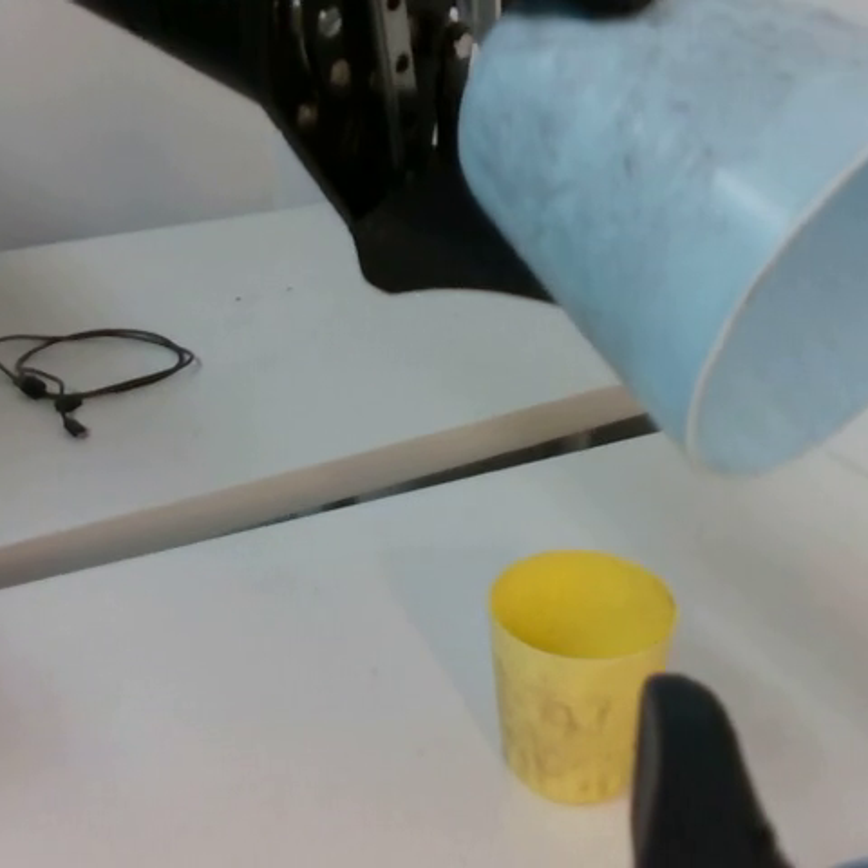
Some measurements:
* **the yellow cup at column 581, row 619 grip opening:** 61 mm
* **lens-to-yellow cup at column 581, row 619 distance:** 490 mm
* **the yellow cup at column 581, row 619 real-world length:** 105 mm
